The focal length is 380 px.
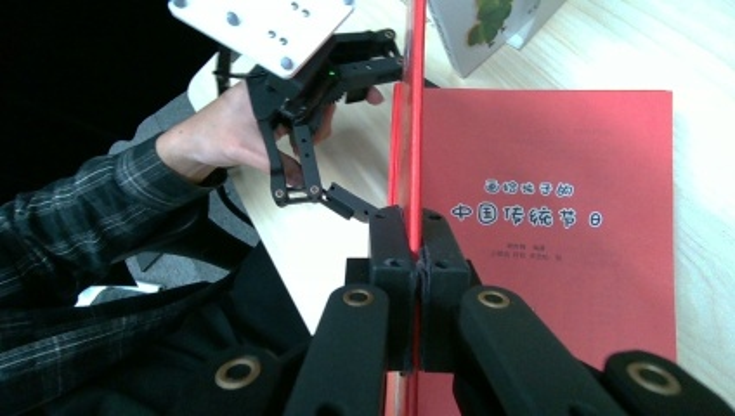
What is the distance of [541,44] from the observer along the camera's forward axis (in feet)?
0.992

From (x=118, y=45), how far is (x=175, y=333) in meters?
1.063

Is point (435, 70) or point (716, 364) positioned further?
point (435, 70)

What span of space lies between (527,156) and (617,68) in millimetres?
106

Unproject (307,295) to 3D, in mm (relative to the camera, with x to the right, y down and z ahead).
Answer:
(-53, 79, 340)

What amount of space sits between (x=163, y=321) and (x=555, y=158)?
1.354 ft

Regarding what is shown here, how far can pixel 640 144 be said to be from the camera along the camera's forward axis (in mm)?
242

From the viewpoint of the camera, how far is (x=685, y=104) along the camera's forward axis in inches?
9.97

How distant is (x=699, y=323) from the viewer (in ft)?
0.743

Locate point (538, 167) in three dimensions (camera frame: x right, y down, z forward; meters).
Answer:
(0.114, -0.027, 0.250)

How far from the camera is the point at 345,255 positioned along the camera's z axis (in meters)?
0.333

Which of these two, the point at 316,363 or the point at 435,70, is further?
the point at 435,70

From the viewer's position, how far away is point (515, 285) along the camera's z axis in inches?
9.32

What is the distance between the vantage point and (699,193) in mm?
240

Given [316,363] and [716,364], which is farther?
[716,364]

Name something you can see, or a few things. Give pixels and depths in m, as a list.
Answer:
- red title page (555, 217): 0.242 m

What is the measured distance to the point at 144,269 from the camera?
1.309m

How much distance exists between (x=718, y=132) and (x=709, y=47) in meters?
0.061
